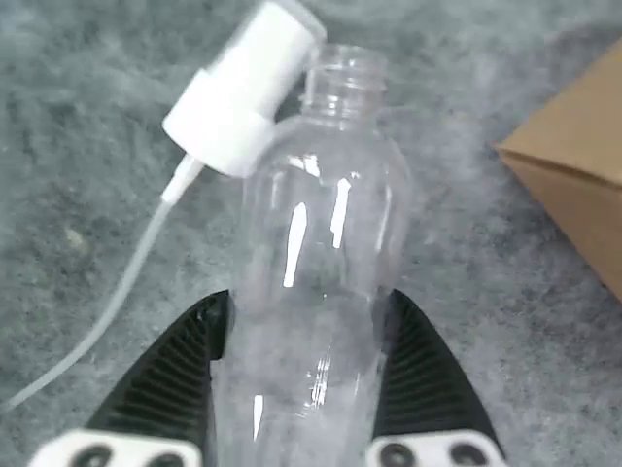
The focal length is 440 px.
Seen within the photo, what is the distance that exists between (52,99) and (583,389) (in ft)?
0.618

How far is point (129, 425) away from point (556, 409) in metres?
0.138

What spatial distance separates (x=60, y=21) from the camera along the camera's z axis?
11.6 centimetres

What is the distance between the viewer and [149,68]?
0.392 feet

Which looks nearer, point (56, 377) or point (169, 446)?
point (169, 446)

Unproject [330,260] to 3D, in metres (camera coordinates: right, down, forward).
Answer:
(0.003, 0.007, 0.126)

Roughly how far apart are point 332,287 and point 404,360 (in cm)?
3.3

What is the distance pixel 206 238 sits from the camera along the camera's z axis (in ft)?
0.437

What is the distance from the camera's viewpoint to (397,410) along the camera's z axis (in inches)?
3.49

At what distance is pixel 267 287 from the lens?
0.128m

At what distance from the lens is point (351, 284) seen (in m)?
0.129

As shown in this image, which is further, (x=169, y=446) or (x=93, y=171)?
(x=93, y=171)

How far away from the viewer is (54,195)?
12.9 cm

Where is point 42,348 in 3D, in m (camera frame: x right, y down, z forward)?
(-0.091, 0.038, 0.144)

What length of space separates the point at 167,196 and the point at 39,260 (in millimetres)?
46

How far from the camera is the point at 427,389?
0.305 ft

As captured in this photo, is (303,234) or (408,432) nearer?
(408,432)

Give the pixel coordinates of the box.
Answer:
[573, 184]
